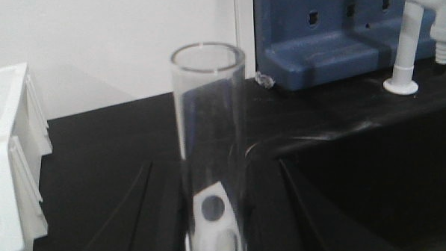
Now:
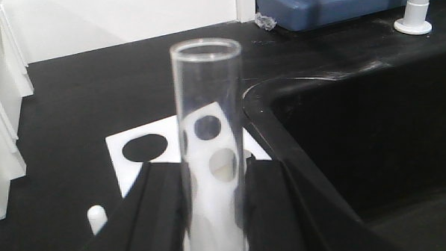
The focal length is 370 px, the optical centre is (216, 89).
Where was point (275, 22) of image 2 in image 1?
[273, 81]
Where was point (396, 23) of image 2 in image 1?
[385, 83]
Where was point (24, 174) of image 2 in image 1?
[46, 234]
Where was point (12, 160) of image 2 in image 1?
[37, 221]
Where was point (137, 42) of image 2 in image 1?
[146, 99]
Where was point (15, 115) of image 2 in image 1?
[37, 175]
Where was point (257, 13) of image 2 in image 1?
[257, 72]
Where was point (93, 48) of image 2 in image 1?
[106, 105]
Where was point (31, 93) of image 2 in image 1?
[50, 151]
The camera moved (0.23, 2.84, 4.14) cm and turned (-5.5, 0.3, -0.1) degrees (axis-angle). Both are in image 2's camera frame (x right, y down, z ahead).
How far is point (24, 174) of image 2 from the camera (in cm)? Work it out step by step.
In image 1: (46, 234)
Lens distortion: small
Without the rotation = (46, 234) rotated by (5.5, -0.3, 0.1) degrees = (49, 194)
Disparity in x = 49 - 24 = 25 px
Pixels from centre = 49 - 216 = -167 px
Depth = (focal length * move right - pixels from centre * move ahead) / disparity = (370 * 0.23 - (-167) * 4.14) / 25 = (85.1 - (-691.38)) / 25 = 776.48 / 25 = 31.1 cm
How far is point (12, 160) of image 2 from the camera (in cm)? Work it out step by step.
In image 1: (37, 221)
Lens distortion: small
Without the rotation = (37, 221) rotated by (5.5, -0.3, 0.1) degrees = (40, 182)
Disparity in x = 40 - 12 = 28 px
Pixels from centre = 40 - 216 = -176 px
Depth = (focal length * move right - pixels from centre * move ahead) / disparity = (370 * 0.23 - (-176) * 4.14) / 28 = (85.1 - (-728.64)) / 28 = 813.74 / 28 = 29.1 cm
